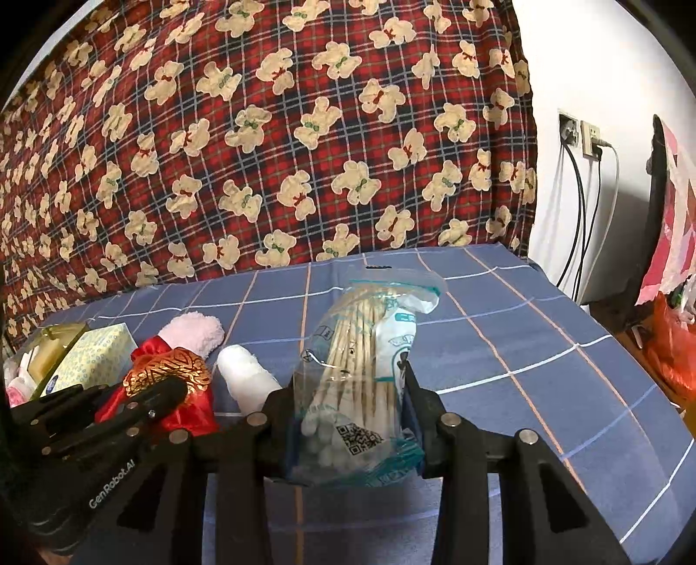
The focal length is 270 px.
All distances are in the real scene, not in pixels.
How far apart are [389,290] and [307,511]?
137mm

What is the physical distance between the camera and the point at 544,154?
1.250ft

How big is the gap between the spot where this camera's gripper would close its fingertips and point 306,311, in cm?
19.3

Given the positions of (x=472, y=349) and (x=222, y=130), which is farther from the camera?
(x=222, y=130)

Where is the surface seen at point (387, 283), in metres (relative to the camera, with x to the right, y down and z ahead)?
(0.018, -0.008, 0.133)

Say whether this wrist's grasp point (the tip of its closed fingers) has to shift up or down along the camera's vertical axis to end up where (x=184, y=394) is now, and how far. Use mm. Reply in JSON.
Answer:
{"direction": "down", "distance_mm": 23}

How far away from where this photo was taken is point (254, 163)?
35.2 cm

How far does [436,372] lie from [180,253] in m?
0.45

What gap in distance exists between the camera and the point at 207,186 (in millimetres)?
350

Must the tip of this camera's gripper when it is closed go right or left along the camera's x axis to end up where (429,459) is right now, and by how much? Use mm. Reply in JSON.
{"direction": "right", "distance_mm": 21}

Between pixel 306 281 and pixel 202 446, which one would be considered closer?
pixel 202 446

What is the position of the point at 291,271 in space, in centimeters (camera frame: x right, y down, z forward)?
(-9.6, -4.5, 42.1)

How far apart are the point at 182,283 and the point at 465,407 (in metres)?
0.50

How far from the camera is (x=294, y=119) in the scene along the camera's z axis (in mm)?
328

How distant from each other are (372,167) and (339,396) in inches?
14.75

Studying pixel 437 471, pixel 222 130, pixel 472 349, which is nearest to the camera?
pixel 437 471

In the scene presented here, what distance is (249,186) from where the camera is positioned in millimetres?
371

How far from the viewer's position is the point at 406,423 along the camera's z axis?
0.08 metres

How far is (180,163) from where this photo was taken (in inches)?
12.49

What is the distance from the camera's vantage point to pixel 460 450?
0.06m

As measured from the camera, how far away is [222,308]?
334 millimetres

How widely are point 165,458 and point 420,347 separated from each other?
0.732 feet

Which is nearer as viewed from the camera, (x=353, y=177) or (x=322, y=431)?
(x=322, y=431)

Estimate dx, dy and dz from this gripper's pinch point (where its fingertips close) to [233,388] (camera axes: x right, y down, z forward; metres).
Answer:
(-0.087, 0.029, 0.044)

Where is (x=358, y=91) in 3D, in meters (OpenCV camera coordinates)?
(0.010, -0.312, 0.311)

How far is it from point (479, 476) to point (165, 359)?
18.6 cm

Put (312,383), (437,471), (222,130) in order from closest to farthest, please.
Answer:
(437,471)
(312,383)
(222,130)
